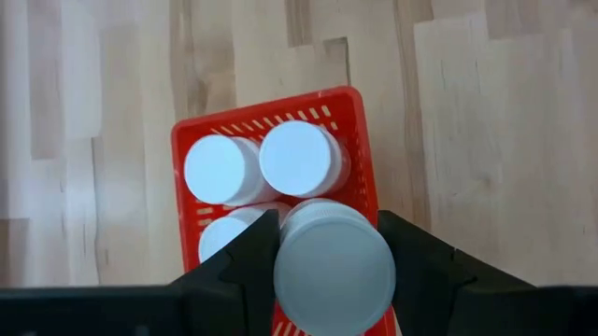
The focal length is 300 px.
How much more remote from the camera is the surface at [18, 44] than the surface at [508, 119]? Tell me briefly.

My estimate is 122 mm.

Can you tell how far the pill bottle near [334, 273] is from the camera? Tell me briefly.

It's 97 mm away.

What's the camera depth reading for the surface at [515, 145]? Tell me briefly.

That's 198 mm.

Could you figure out which of the surface at [535, 18] and the surface at [117, 42] is farther away? Tell me briefly.

Farther: the surface at [117, 42]

